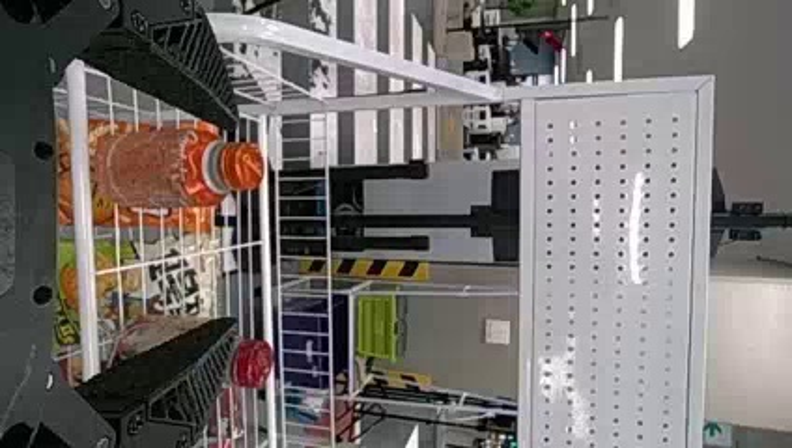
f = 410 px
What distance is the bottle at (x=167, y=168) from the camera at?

29.7cm

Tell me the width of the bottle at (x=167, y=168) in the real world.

5.8cm

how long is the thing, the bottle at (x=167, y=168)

13.0cm

